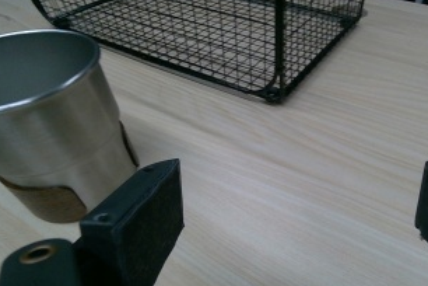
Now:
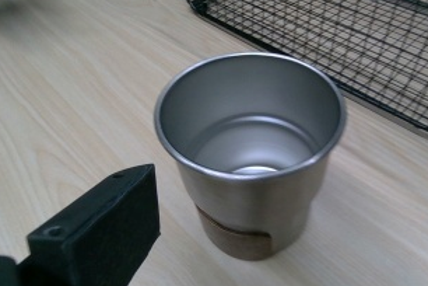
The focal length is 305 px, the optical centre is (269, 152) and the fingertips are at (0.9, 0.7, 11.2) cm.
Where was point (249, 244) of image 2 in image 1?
[53, 201]
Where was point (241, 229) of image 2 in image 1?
[34, 184]
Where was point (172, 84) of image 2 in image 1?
out of view
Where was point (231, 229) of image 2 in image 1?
[28, 187]
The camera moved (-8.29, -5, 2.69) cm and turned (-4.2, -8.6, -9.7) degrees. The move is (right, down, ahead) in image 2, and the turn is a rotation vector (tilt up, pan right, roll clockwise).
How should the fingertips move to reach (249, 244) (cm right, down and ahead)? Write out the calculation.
Match in image 1: (53, 201)
Lens distortion: small
Corrected for the turn = (53, 201) rotated by (4.2, 8.6, 9.7) degrees = (113, 145)
Shift in x = 113 - 249 = -136 px
Pixels from centre = 113 - 269 = -156 px
Depth = (focal length · move right - pixels from centre · move ahead) / shift = (305 · (-8.29) - (-156) · 2.69) / (-136) = (-2528.45 - (-419.64)) / (-136) = -2108.81 / (-136) = 15.5 cm
Right of the camera = (x - centre x) · depth / focal length = (249 - 269) · 15.5 / 305 = -1.0 cm
Down from the camera = (y - centre y) · depth / focal length = (244 - 152) · 15.5 / 305 = 4.7 cm
From the fingertips = (right, down, depth) - fingertips = (-1.0, 4.7, 15.5) - (0.9, 0.7, 11.2) = (-1.9, 4.0, 4.3) cm
Between the fingers? no
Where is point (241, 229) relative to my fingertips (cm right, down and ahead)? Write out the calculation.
Match in image 1: (34, 184)
Lens distortion: small
Corrected for the turn = (34, 184) rotated by (4.2, 8.6, 9.7) degrees = (100, 127)
Shift in x = 100 - 241 = -141 px
Pixels from centre = 100 - 269 = -169 px
Depth = (focal length · move right - pixels from centre · move ahead) / shift = (305 · (-8.29) - (-169) · 2.69) / (-141) = (-2528.45 - (-454.61)) / (-141) = -2073.84 / (-141) = 14.7 cm
Right of the camera = (x - centre x) · depth / focal length = (241 - 269) · 14.7 / 305 = -1.3 cm
Down from the camera = (y - centre y) · depth / focal length = (229 - 152) · 14.7 / 305 = 3.7 cm
From the fingertips = (right, down, depth) - fingertips = (-1.3, 3.7, 14.7) - (0.9, 0.7, 11.2) = (-2.2, 3.0, 3.5) cm
Between the fingers? no
